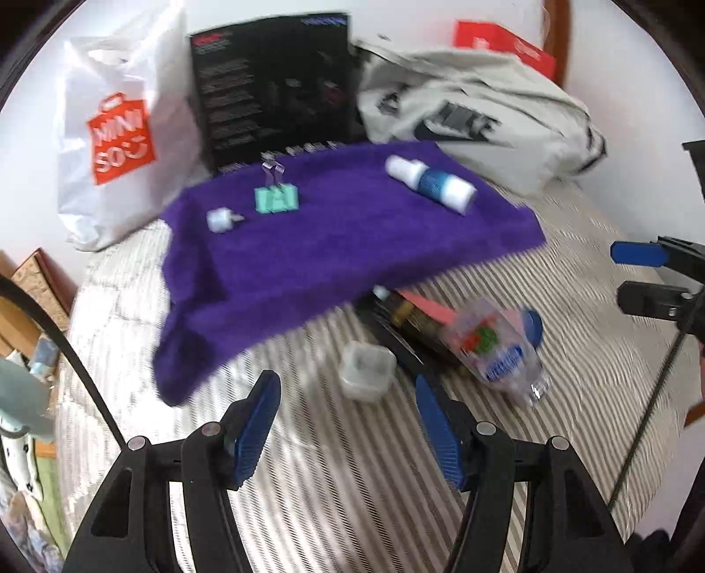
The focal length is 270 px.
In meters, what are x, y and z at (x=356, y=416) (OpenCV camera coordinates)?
(0.005, 0.069, 0.160)

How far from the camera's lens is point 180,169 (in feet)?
0.882

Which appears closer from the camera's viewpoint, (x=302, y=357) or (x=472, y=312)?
(x=472, y=312)

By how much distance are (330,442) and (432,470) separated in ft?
0.216

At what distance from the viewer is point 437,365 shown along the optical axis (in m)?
0.172

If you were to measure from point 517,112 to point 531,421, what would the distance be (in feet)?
1.204

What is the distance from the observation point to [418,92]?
0.288 m

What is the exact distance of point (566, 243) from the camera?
261 millimetres

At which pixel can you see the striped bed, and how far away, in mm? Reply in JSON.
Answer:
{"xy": [331, 485], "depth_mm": 134}

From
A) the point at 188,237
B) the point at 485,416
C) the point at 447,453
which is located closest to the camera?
the point at 447,453

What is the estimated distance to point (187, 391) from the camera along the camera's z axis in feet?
0.493

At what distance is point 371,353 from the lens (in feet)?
0.511

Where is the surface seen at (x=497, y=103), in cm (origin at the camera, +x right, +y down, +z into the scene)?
(20.1, -27.5, 24.7)

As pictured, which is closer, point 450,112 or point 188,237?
point 188,237

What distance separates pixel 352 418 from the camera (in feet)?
0.522

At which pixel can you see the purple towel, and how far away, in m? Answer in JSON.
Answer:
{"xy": [331, 251], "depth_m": 0.236}

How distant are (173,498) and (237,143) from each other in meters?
0.401

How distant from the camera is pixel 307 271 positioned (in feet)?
0.730

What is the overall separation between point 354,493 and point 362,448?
0.029m
